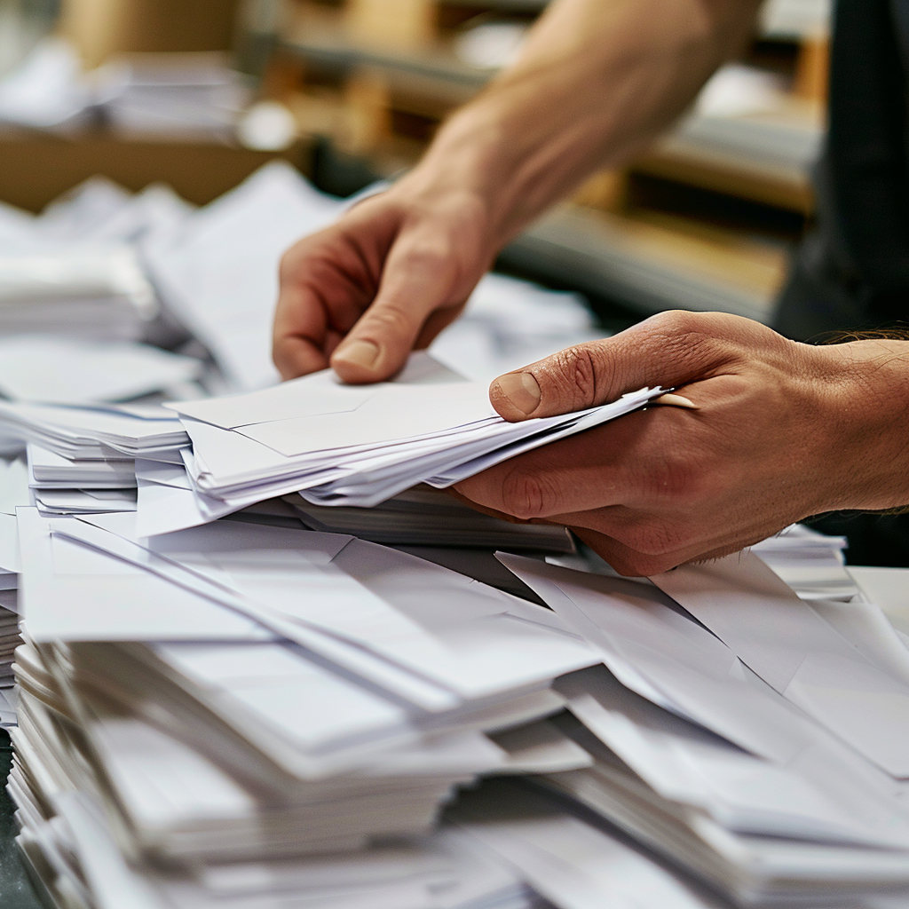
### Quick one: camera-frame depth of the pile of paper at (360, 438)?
485 millimeters

